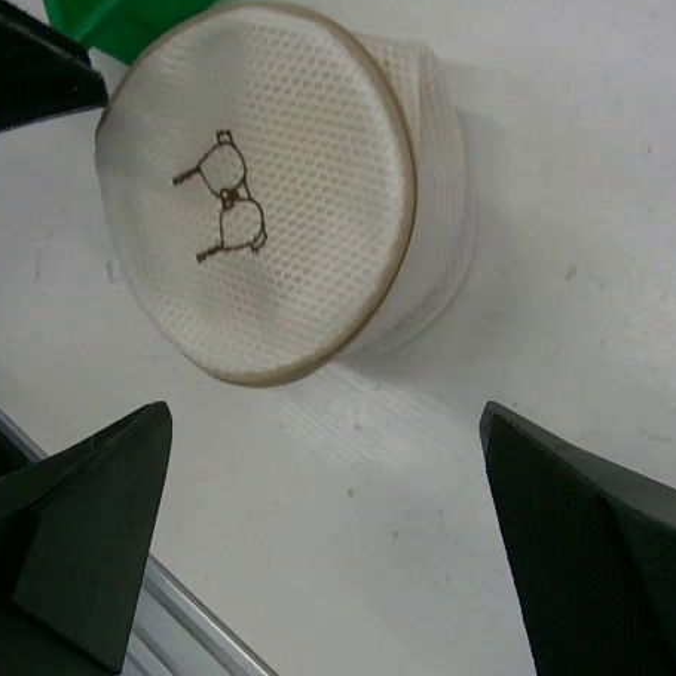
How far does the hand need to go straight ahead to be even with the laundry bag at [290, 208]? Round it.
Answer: Roughly 11 centimetres.
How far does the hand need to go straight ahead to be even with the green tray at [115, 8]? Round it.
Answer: Roughly 31 centimetres.
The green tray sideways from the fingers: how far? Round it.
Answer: 13 centimetres to the left.
